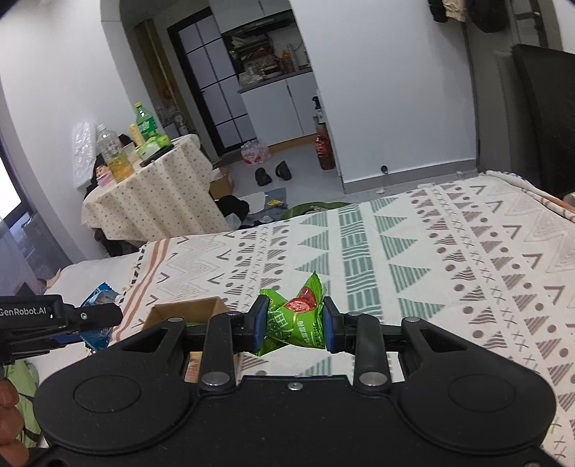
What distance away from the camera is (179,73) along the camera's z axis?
2.683 meters

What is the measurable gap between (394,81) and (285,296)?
4.358ft

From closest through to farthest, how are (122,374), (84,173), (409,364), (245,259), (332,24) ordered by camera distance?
(122,374), (409,364), (245,259), (332,24), (84,173)

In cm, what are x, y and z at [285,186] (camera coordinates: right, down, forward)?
(-7.1, -37.4, 200.5)

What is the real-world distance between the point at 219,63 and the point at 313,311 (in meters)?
3.401

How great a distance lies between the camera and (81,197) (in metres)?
1.357

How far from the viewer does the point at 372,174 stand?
1590 mm

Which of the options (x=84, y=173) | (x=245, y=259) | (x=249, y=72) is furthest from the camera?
(x=249, y=72)

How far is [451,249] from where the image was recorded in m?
0.444

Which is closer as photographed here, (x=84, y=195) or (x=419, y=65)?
(x=419, y=65)

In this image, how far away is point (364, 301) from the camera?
0.429m

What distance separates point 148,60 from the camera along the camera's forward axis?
245.2 centimetres

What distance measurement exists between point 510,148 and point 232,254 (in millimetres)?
810

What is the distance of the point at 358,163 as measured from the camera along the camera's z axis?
1560 millimetres

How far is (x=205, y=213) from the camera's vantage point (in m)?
1.014

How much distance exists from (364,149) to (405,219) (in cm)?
106.4

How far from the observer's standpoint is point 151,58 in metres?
2.442

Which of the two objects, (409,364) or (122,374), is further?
(409,364)

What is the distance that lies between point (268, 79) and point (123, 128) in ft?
5.092

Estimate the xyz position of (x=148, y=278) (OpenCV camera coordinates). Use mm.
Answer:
(-436, 126, 706)

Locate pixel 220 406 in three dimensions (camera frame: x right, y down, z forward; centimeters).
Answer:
(-1.6, 3.6, 4.7)

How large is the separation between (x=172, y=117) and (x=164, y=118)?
114mm

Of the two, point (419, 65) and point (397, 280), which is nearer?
point (397, 280)
